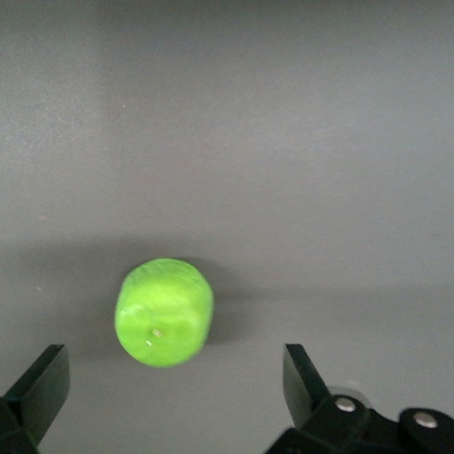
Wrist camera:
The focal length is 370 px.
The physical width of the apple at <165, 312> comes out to 2.6 inches.
